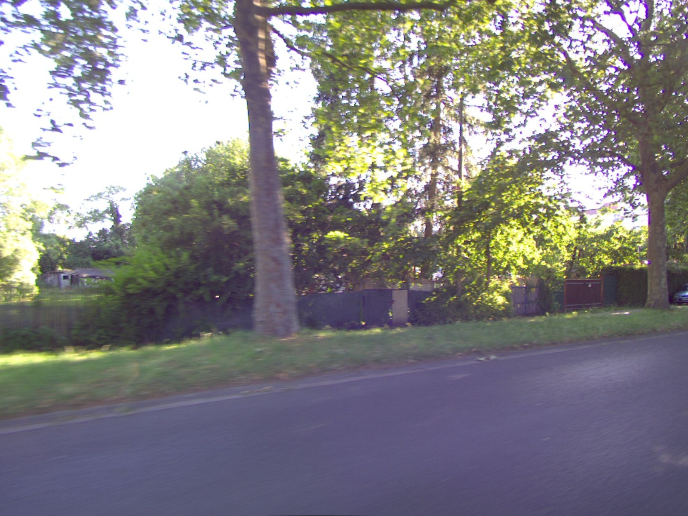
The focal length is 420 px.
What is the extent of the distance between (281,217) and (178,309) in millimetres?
6698

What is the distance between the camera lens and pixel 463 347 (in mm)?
7241

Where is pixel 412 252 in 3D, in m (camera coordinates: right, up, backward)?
(2.66, 0.21, -16.70)

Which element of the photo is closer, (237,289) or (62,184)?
(62,184)

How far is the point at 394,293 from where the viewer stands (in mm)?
17301

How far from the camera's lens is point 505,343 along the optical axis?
25.6ft

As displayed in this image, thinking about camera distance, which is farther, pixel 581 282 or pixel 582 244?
pixel 582 244

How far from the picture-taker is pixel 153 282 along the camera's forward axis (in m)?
11.4

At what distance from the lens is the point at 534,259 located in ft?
82.3

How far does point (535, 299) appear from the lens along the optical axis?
2243cm

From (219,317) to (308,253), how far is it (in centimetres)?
347

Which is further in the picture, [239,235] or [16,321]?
[239,235]

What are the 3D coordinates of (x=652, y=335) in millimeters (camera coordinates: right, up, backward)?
(7132, -1724, -10192)

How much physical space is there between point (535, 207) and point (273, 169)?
1195 cm

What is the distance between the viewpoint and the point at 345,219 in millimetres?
18328

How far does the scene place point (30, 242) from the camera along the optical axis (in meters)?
33.7

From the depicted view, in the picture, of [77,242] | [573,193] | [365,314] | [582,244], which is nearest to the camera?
[365,314]

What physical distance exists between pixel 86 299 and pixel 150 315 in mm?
1768

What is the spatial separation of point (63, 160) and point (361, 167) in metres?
6.22

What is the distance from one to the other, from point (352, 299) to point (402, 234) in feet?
12.0

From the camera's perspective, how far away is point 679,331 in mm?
10990

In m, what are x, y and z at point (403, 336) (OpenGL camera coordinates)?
(1.11, -1.40, -7.95)

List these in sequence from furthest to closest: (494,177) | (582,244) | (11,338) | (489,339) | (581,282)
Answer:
(582,244) → (581,282) → (494,177) → (11,338) → (489,339)
